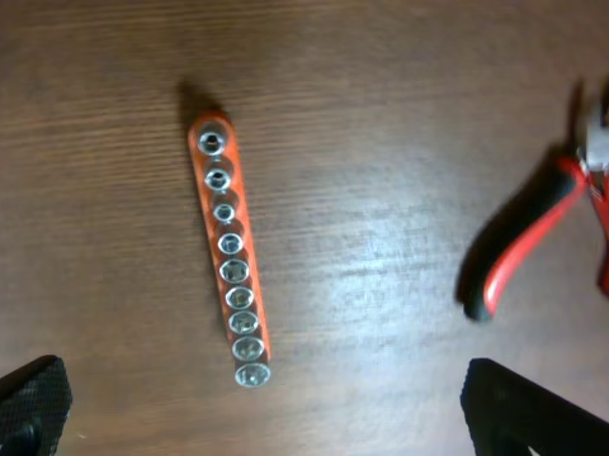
How far is the spot at pixel (x=552, y=355) from me, looking through this camera? No need to be exact.
Answer: 24 centimetres
How far from the camera would you say the spot at pixel (x=60, y=82) is? No need to be exact.
Answer: 13 centimetres
How far does the spot at pixel (x=293, y=207) lie from the point of view of this shot? No need to be exact.
Answer: 17 centimetres
How far off is the spot at pixel (x=528, y=395) from whoever took this picture? No need to be exact.
Answer: 8 centimetres
Can you measure the spot at pixel (x=60, y=82) to the spot at pixel (x=270, y=184)? No need to be exact.
Answer: 8 centimetres
